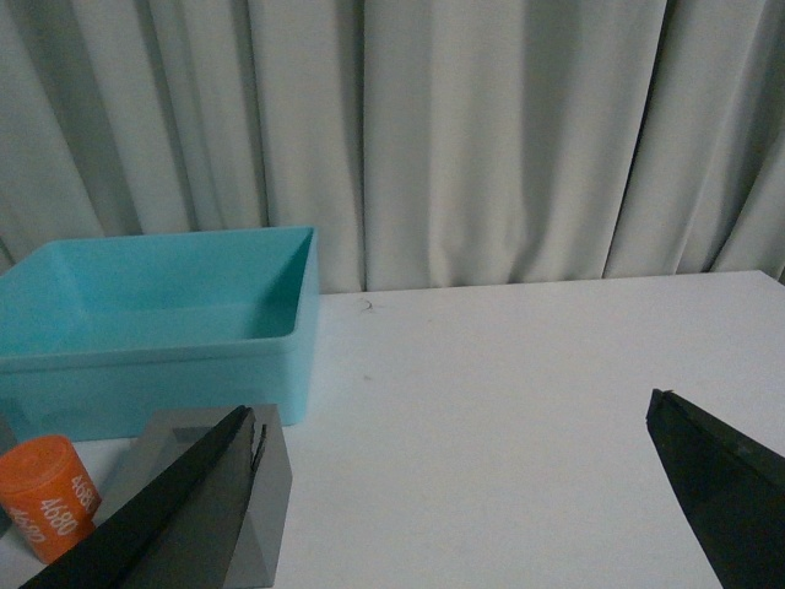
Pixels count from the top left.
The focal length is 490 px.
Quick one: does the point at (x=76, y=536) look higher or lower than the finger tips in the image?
The point at (x=76, y=536) is lower in the image.

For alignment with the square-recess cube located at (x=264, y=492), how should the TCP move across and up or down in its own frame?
It's 9.5 centimetres left and 20.6 centimetres down in the gripper's frame.

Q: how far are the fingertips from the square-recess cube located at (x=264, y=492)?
I estimate 26.8 centimetres.

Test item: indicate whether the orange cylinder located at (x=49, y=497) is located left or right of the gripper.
From what I can see, left.

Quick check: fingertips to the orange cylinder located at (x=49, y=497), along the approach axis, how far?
Estimated 12.5 centimetres.

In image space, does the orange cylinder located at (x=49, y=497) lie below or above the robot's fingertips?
In the picture, the orange cylinder located at (x=49, y=497) is below the robot's fingertips.

